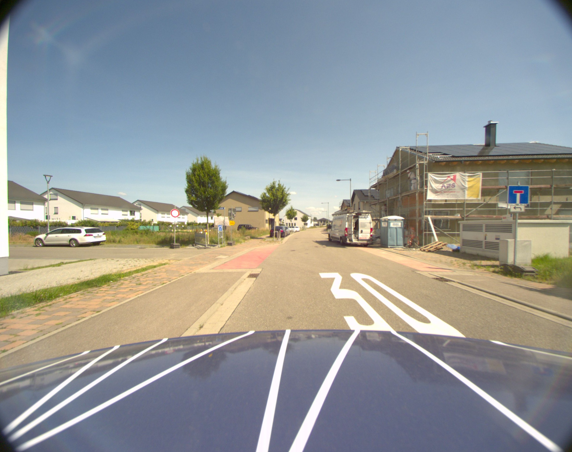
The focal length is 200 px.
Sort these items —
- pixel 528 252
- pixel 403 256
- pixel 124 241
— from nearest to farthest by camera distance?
pixel 528 252 → pixel 403 256 → pixel 124 241

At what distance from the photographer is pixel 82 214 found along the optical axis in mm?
41864

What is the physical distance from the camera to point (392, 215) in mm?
20841

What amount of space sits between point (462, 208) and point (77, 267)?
71.4ft

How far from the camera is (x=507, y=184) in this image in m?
13.1

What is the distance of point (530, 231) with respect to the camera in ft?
26.7

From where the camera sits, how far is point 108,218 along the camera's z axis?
1842 inches

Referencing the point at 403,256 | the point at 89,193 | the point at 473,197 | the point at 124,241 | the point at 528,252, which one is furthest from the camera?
the point at 89,193

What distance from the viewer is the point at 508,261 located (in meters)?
7.25

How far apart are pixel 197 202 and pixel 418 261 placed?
13.6 meters

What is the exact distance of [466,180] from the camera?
1325 cm

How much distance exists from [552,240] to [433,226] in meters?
5.32

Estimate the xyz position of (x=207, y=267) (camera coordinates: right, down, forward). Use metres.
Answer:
(-3.30, 1.74, 8.69)

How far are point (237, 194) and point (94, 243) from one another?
99.7ft

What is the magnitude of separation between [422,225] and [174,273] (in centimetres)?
1683

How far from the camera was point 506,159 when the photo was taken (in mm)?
14009

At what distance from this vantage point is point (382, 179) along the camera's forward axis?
866 inches

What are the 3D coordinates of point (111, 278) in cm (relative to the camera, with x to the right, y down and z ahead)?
(-553, 166, 655)

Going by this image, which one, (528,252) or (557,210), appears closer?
(528,252)

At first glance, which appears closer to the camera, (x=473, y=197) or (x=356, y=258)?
(x=356, y=258)

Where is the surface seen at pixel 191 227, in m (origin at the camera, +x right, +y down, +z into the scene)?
(-26.27, 0.38, 57.51)

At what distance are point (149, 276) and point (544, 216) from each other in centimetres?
2341
